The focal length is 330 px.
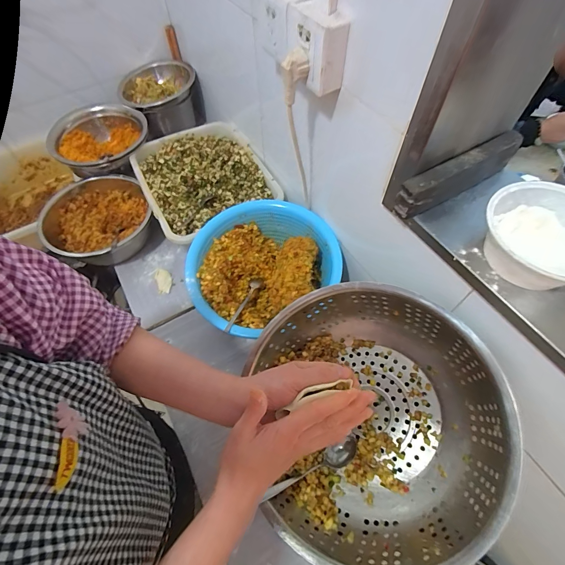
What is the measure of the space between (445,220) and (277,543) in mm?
600

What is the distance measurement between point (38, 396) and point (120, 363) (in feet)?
0.435

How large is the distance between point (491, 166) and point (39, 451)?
1.961 ft

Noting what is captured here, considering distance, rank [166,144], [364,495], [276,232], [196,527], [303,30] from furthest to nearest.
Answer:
[166,144]
[276,232]
[364,495]
[303,30]
[196,527]

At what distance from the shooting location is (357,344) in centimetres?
60.9

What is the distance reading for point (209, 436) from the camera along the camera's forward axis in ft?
2.171

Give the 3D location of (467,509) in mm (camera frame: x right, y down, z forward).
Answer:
(252, 308, 444)

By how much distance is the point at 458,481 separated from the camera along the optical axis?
0.479 m

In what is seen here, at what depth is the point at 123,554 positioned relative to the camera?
314mm

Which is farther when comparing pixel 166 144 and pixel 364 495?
pixel 166 144

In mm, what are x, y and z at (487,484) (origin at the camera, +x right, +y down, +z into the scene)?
(267, 263, 425)

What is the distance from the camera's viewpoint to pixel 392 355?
58.1cm

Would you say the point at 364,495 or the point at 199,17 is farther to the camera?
the point at 199,17

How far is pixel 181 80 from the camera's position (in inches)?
42.85

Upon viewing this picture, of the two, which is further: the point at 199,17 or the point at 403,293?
the point at 199,17

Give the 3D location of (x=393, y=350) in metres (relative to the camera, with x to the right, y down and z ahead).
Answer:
(0.199, 0.121, 0.582)

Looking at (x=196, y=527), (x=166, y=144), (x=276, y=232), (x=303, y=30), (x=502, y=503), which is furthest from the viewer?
(x=166, y=144)

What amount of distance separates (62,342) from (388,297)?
439mm

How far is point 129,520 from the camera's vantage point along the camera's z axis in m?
0.319

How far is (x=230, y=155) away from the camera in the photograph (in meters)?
0.906

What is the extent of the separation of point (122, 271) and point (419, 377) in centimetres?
73.7

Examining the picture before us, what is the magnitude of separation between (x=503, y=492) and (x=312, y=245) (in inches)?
19.15

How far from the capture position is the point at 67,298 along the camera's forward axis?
1.150 feet
